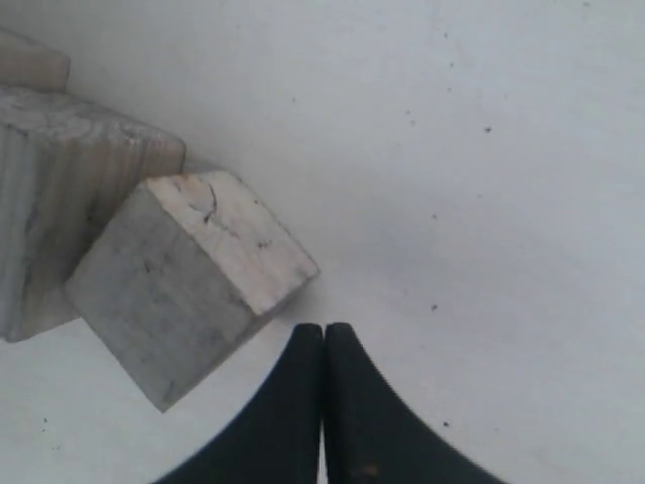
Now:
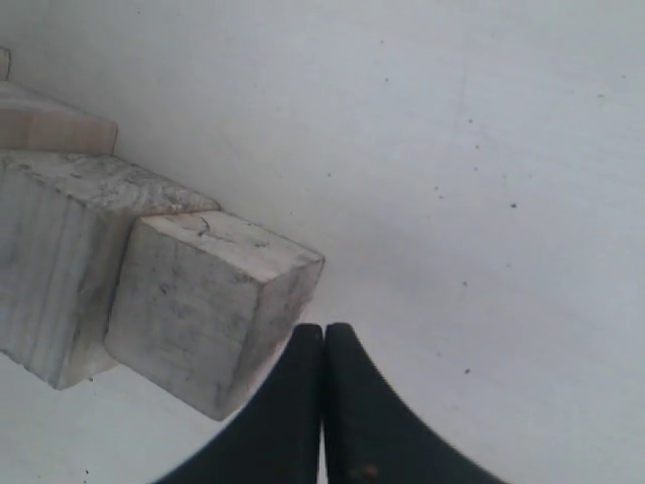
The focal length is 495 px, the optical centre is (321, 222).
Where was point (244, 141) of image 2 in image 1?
[206, 71]
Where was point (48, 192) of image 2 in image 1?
out of view
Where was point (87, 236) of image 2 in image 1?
[31, 170]
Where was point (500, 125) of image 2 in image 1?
[480, 44]
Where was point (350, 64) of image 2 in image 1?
out of view
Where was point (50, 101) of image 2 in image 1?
out of view
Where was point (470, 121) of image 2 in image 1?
[448, 40]
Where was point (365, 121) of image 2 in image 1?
[336, 44]
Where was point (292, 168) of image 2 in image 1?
[259, 100]
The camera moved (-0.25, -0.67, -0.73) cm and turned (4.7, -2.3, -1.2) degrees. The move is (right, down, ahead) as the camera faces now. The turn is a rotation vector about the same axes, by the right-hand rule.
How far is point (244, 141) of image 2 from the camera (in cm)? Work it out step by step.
Same point in image 1: (206, 71)
Lens distortion: small
Corrected for the turn = (206, 71) rotated by (-4.7, 2.3, 1.2) degrees = (232, 113)
Parallax in y = 113 - 141 = -28 px
Pixels from centre = 113 - 222 = -109 px
Depth = (focal length * move down - pixels from centre * move ahead) / parallax = (495 * (-0.67) - (-109) * (-0.73)) / (-28) = (-331.65 - 79.57) / (-28) = -411.22 / (-28) = 14.7 cm
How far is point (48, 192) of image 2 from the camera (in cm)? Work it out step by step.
Same point in image 1: out of view, so can't triangulate
Estimated depth: about 12.2 cm
